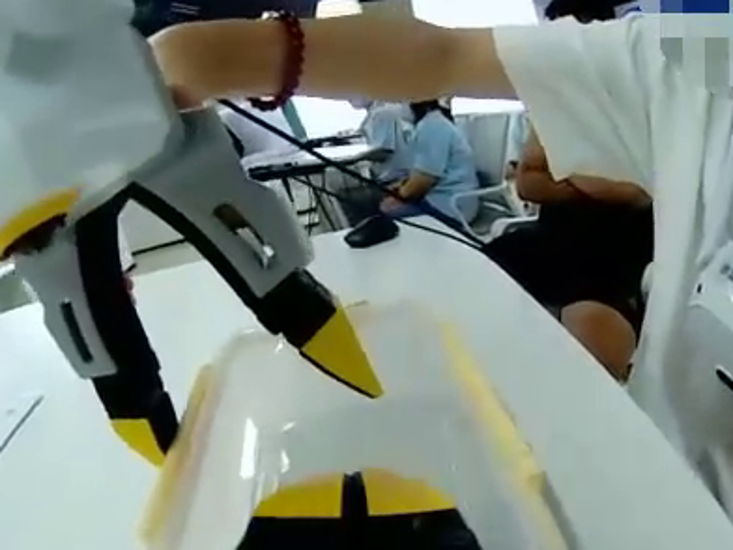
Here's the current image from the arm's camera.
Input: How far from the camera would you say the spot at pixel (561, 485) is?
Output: 7.0 inches
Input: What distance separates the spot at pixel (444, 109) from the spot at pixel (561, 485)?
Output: 72.2 inches
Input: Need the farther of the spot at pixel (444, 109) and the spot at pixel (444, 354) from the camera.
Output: The spot at pixel (444, 109)
